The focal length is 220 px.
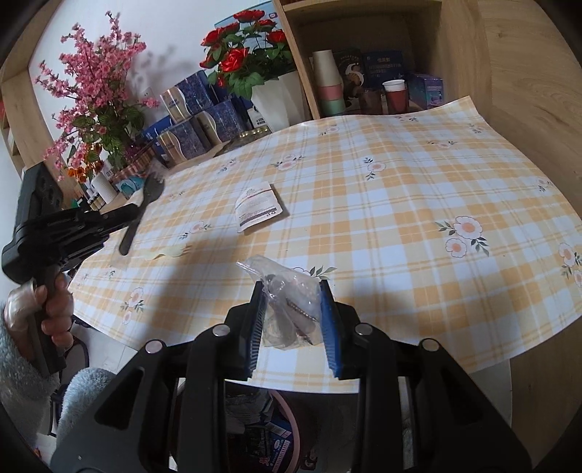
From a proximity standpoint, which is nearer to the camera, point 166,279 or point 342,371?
point 342,371

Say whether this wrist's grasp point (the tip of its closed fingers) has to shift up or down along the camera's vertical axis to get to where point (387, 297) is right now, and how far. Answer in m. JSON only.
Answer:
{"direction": "down", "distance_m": 0.021}

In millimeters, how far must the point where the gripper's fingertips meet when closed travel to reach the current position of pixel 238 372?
68

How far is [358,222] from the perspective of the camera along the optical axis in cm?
26.2

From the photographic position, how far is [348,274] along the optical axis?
0.22 metres

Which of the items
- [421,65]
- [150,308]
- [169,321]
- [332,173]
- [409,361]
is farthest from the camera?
[421,65]

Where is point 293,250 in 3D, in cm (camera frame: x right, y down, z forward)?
(0.2, 2.0, 26.2)

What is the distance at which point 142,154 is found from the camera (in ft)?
2.51

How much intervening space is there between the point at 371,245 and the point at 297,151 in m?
0.31

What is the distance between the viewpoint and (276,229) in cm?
29.8

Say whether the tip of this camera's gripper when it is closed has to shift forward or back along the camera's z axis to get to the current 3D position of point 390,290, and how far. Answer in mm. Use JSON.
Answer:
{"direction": "forward", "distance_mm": 58}

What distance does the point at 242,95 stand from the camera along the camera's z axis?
45.5cm

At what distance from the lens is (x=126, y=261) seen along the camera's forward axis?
1.249 ft

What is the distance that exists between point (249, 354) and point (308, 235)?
209 mm

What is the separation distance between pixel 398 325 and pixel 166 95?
1.00 metres

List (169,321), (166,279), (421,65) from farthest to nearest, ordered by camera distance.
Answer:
(421,65) → (166,279) → (169,321)

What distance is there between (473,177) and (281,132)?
19.01 inches

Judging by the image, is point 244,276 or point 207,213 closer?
point 244,276

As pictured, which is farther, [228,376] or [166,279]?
[166,279]

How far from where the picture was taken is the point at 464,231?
0.20 meters

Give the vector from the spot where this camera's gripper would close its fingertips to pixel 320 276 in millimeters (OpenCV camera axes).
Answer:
(29, 7, 97)

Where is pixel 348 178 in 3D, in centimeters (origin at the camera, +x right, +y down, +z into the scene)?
(8.9, -8.6, 33.5)

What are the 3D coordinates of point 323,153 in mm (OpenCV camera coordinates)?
(64, -157, 420)

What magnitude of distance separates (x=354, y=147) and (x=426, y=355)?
41.0 cm

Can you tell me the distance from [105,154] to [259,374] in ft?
4.85

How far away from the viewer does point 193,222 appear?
0.39 m

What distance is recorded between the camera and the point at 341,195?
1.016ft
